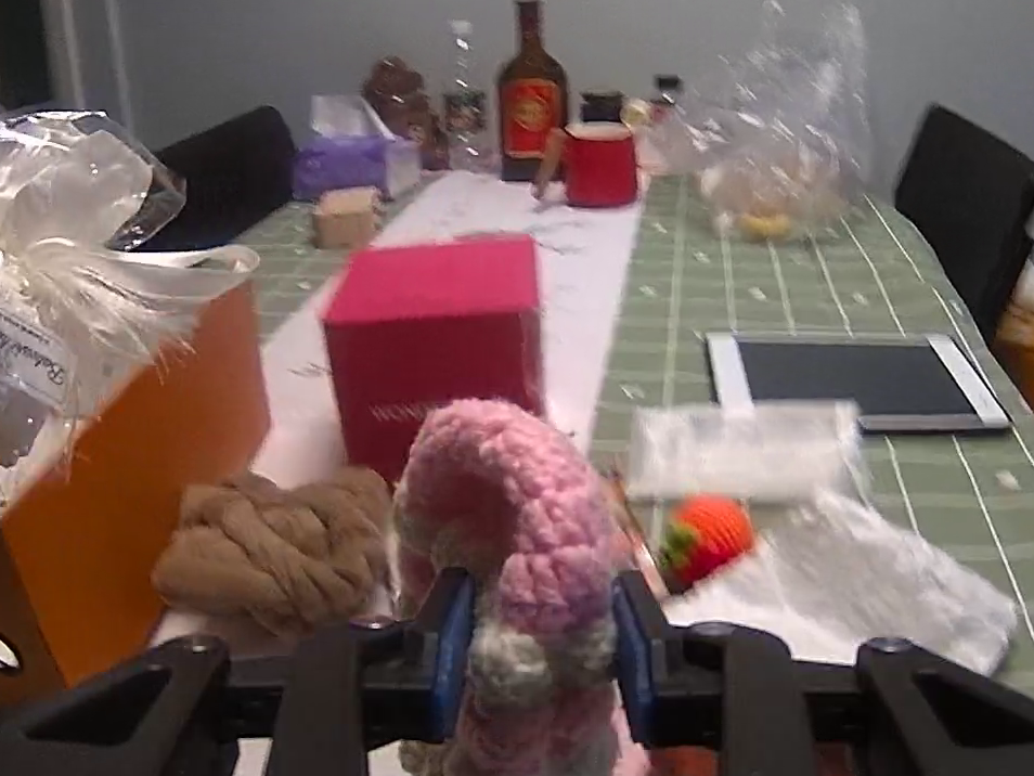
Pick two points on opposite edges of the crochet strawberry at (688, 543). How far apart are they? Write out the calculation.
Actual span ≈ 5.1 cm
Edges: (658, 563), (745, 508)
Apparent span = √((745 − 658)² + (563 − 508)²) = 103 px
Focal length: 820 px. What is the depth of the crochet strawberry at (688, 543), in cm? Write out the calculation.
Distance from the camera = focal length × actual span ÷ apparent span = 820 × 5.1 ÷ 103 = 40.6 cm
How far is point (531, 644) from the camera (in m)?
0.118
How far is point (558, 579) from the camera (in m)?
0.119
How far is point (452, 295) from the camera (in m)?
0.439
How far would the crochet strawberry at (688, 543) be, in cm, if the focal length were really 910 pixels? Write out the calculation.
Distance from the camera = focal length × actual span ÷ apparent span = 910 × 5.1 ÷ 103 = 45.1 cm
